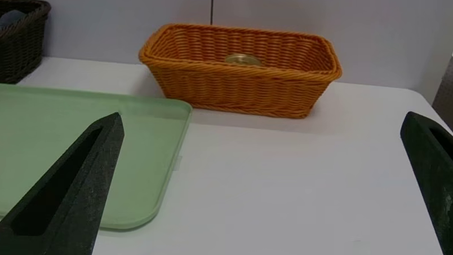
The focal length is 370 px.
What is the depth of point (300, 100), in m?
0.532
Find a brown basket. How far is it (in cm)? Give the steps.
Location: (275, 88)
Endpoints: (143, 62), (335, 78)
Apparent size = √((335 − 143)² + (78 − 62)²) = 193 px
Actual size ≈ 26.4 cm
Depth = focal length × actual size ÷ apparent size = 370 × 26.4 ÷ 193 = 50.6 cm
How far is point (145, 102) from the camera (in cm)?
56.5
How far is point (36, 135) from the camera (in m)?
0.477
